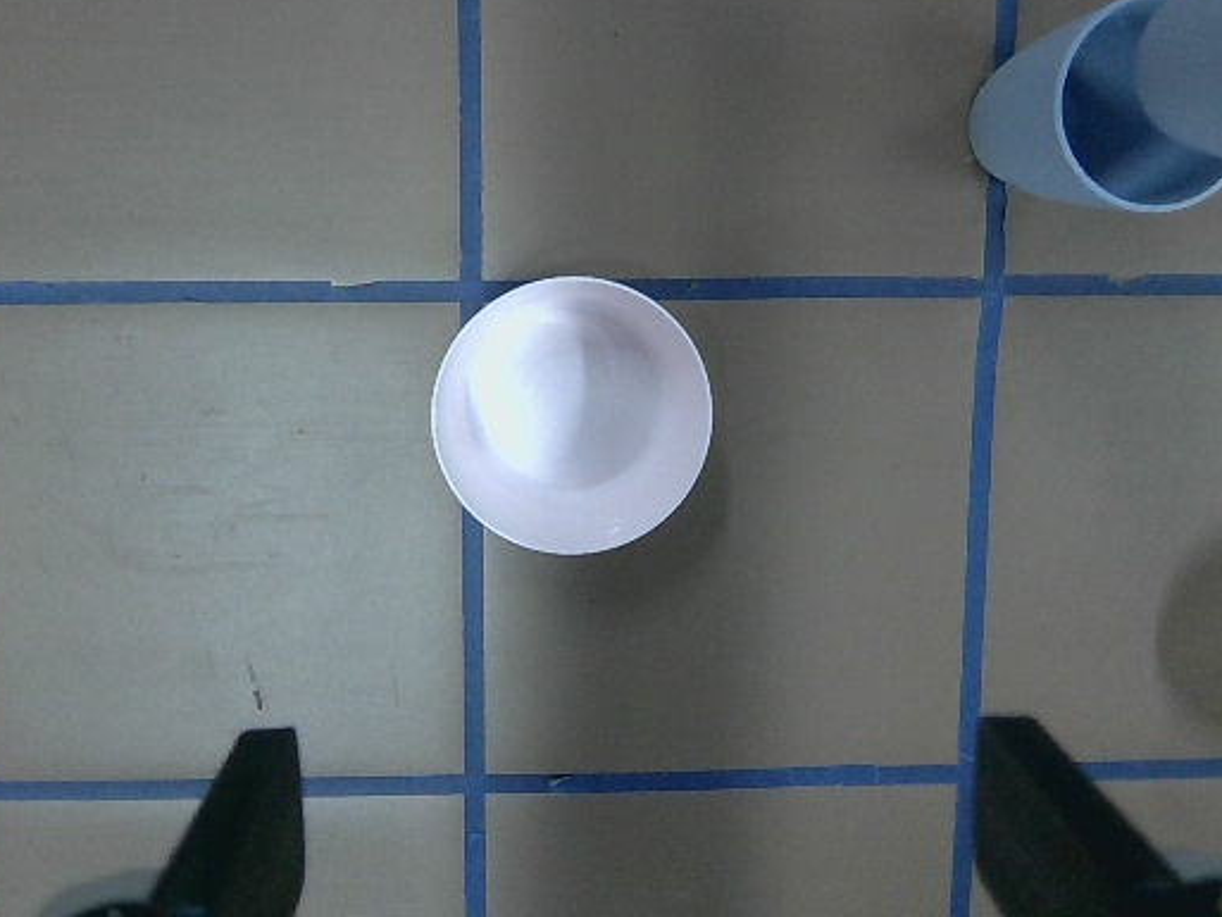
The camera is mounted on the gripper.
Give me the range from the camera to the pale pink bowl. Roughly is fine. Tell me briefly.

It's about 514 mm away.

How much jaw opening does the pale pink bowl require? Roughly is fine. Tell me briefly.

It measures about 120 mm.

